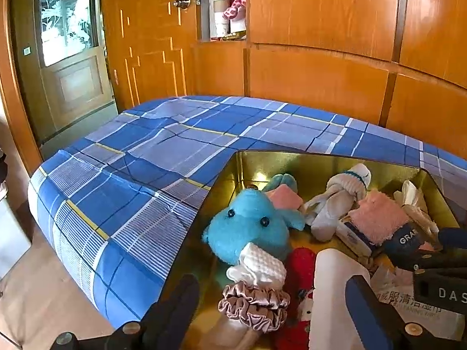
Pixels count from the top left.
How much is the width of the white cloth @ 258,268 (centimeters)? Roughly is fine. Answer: 4 cm
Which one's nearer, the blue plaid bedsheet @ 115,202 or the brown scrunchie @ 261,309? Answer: the brown scrunchie
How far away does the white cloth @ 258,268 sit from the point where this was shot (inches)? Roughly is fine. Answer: 7 in
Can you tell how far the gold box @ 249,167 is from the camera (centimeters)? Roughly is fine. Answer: 35 cm
